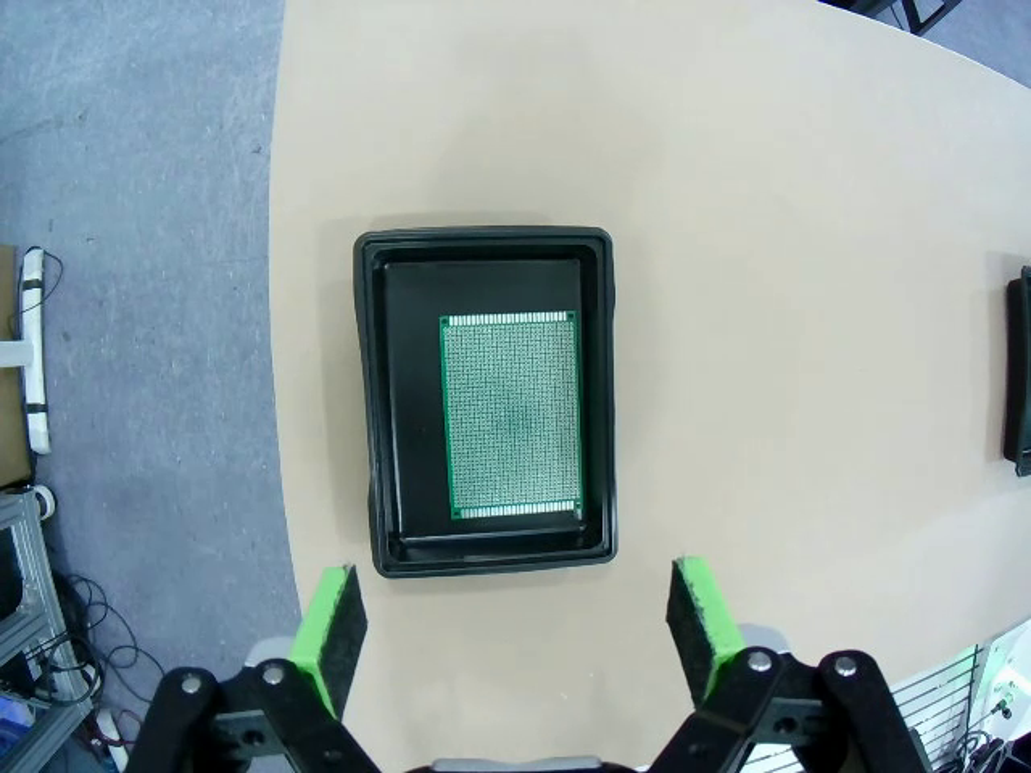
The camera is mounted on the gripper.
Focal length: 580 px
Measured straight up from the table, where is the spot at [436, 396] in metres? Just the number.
0.000
